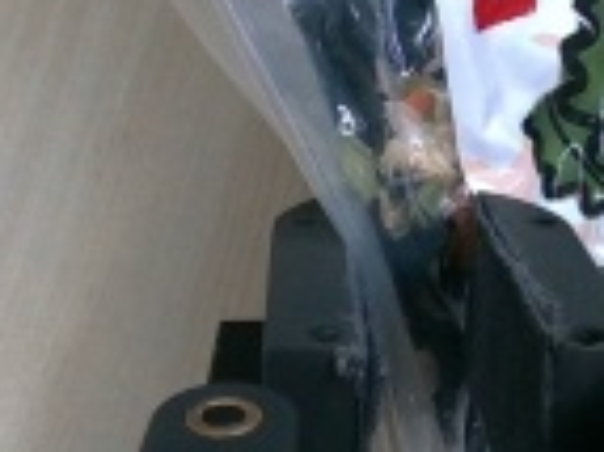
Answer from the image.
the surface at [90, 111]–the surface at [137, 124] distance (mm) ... 9
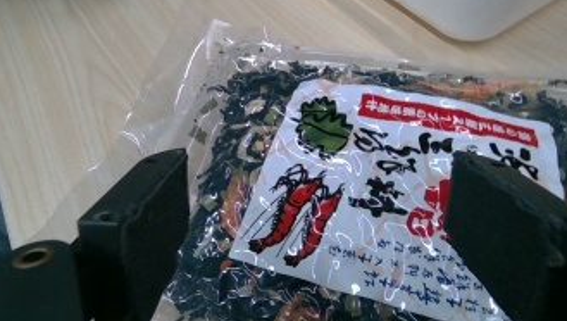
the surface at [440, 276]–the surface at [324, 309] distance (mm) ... 43
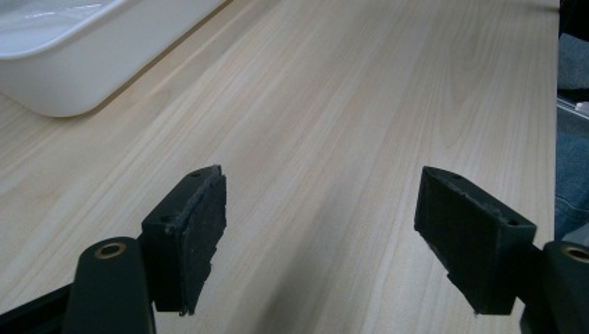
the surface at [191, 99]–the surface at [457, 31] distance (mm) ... 224
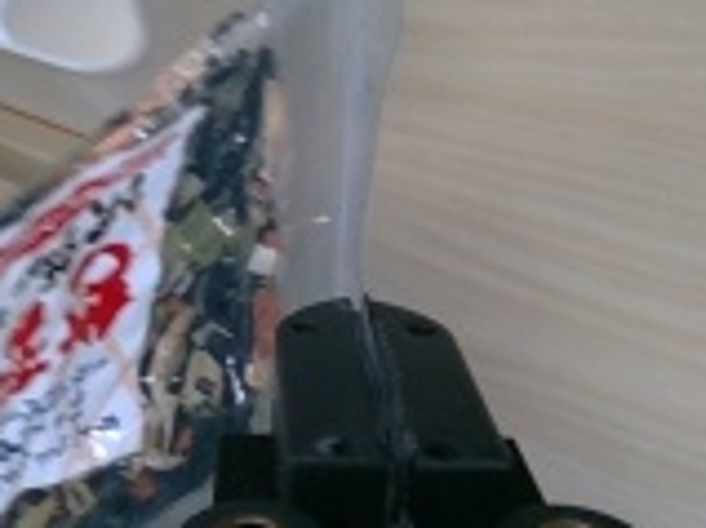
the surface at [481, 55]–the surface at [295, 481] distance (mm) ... 297
